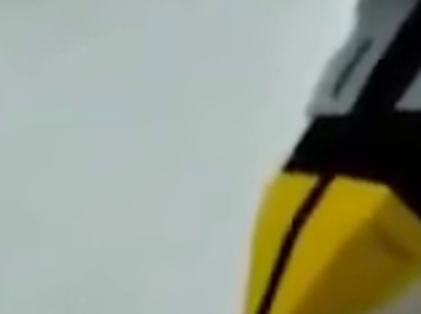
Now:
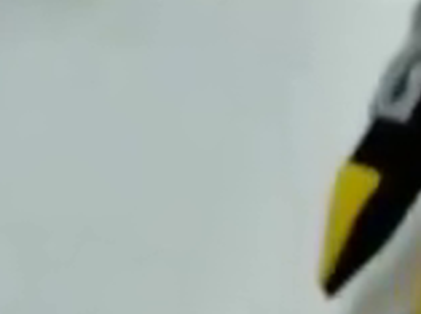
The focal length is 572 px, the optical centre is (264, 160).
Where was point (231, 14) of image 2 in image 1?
[186, 0]
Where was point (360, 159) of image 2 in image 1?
[299, 161]
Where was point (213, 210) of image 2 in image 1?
[152, 221]
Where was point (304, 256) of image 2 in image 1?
[248, 271]
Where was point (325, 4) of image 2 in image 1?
out of view
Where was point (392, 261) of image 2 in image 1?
hidden
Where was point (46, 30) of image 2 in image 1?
out of view
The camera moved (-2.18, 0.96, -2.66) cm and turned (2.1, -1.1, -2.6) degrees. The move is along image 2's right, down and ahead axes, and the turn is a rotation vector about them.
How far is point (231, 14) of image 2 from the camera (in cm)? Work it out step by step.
In image 1: (186, 0)
Lens distortion: too large to triangulate
Depth by eye ≈ 50.1 cm
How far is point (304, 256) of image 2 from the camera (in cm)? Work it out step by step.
In image 1: (248, 271)
Lens distortion: small
With the camera's turn undone = (248, 271) rotated by (-2.1, 1.1, 2.6) degrees = (253, 292)
Shift in x = 253 - 304 = -51 px
Pixels from centre = 253 - 264 = -11 px
Depth = (focal length · move right - pixels from centre · move ahead) / shift = (572 · (-2.18) - (-11) · (-2.66)) / (-51) = (-1246.96 - 29.26) / (-51) = -1276.22 / (-51) = 25.0 cm
